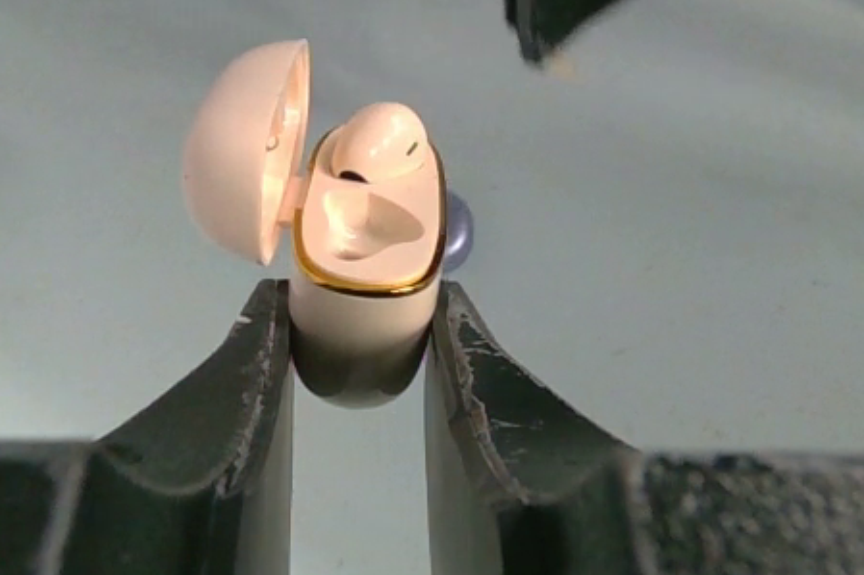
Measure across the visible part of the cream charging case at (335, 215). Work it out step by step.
Actual span ≈ 5.2 cm
Edge pixels: (231, 62), (424, 347)
Apparent span = √((424 - 231)² + (347 - 62)²) = 344 px
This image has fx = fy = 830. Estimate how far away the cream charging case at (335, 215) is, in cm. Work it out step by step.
Depth = focal length × actual span / apparent span = 830 × 5.2 / 344 = 12.5 cm
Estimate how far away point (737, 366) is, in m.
0.390
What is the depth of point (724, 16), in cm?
50.3
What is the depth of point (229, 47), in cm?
50.2
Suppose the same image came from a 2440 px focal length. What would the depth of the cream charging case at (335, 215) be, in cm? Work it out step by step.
Depth = focal length × actual span / apparent span = 2440 × 5.2 / 344 = 36.9 cm
